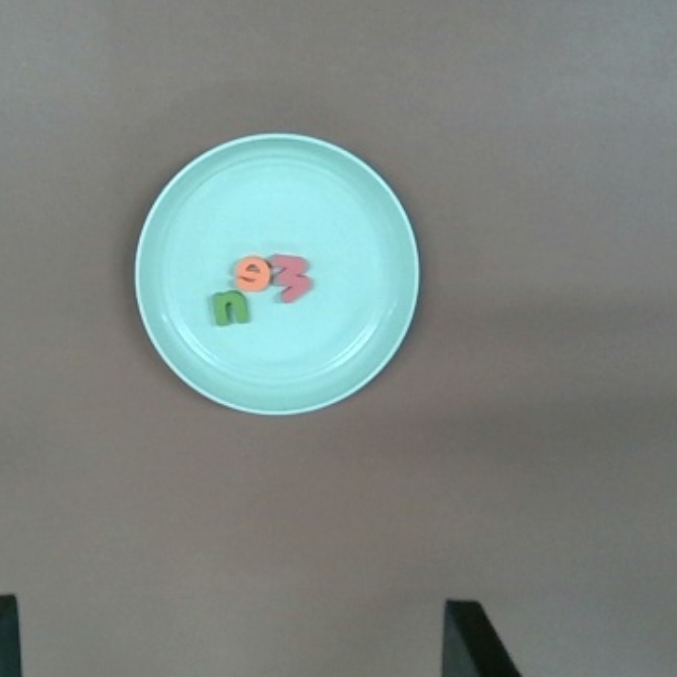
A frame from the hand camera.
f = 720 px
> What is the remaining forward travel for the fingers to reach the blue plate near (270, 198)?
About 36.0 cm, forward only.
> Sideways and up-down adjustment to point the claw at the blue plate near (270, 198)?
0.4 cm to the right and 12.9 cm up should do it.
